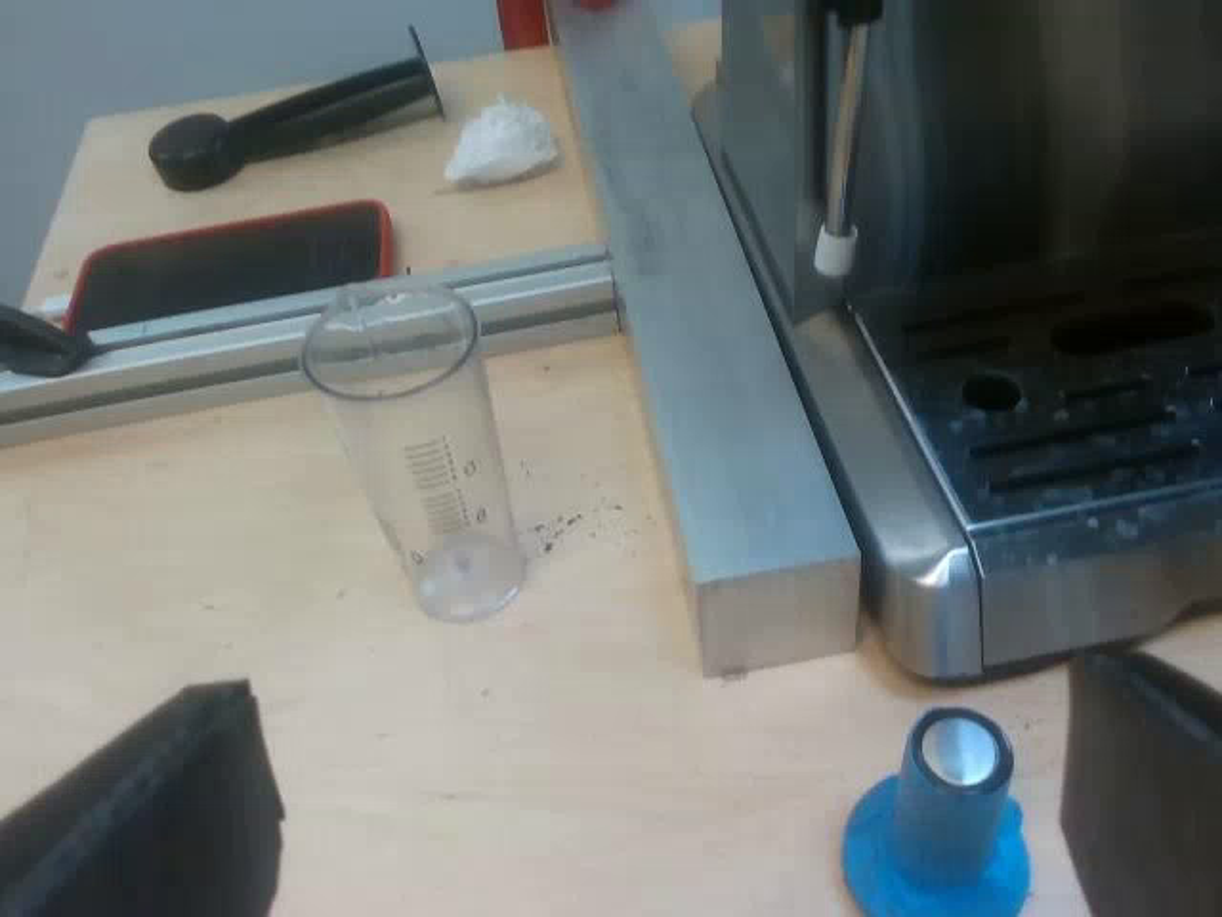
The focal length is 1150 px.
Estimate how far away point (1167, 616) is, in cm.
35.4
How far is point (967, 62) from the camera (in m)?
0.359
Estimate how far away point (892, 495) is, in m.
0.356
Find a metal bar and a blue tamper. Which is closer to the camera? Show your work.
Metal bar: at (766, 539), depth: about 35.2 cm
Blue tamper: at (936, 845), depth: about 29.3 cm
Comparison: 29.3 < 35.2
Answer: blue tamper
